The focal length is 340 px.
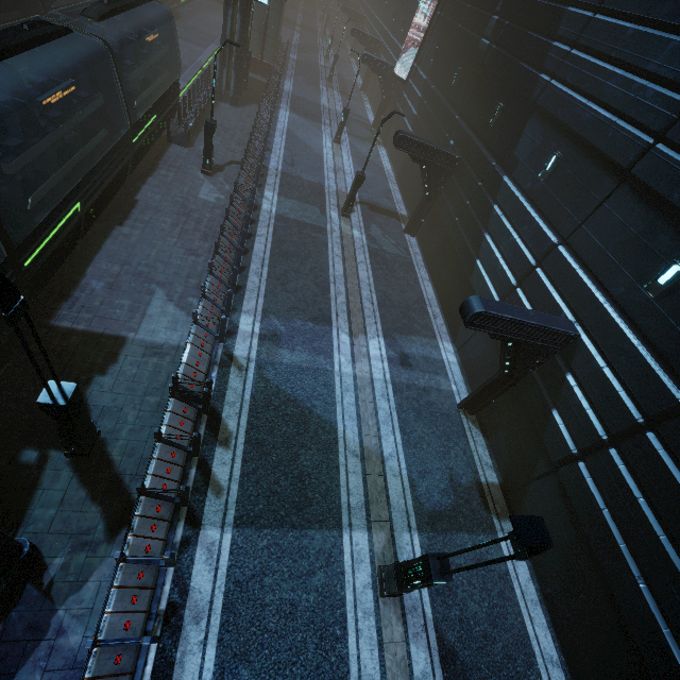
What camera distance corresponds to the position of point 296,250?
15992mm

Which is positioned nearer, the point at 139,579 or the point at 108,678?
the point at 108,678

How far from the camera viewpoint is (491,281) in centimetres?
1393

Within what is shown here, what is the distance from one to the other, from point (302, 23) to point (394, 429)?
70.6m

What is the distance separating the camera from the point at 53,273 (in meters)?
10.7

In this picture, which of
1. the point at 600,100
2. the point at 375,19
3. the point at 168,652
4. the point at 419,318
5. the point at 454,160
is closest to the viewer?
the point at 168,652

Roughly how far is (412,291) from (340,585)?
42.0ft

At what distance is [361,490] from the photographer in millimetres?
9805

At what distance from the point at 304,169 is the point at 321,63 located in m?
31.3

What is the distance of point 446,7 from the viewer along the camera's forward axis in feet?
74.3

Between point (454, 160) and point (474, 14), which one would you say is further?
point (474, 14)

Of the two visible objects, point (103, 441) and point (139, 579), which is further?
point (103, 441)

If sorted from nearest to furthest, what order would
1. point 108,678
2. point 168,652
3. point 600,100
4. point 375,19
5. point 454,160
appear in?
point 108,678 < point 168,652 < point 600,100 < point 454,160 < point 375,19

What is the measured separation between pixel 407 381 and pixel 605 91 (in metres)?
11.1

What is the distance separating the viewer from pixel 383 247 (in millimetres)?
18938

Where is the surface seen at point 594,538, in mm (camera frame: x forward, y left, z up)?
(8422, -6303, -4908)

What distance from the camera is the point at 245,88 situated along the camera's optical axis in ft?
87.8

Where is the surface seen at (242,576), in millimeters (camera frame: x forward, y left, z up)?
(7598, 2172, -5283)

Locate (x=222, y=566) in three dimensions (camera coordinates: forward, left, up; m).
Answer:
(7.58, 2.62, -5.06)

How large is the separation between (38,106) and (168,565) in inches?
452

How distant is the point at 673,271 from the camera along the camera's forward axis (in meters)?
7.95

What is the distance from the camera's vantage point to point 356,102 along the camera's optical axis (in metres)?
36.3

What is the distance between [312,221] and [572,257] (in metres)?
12.1
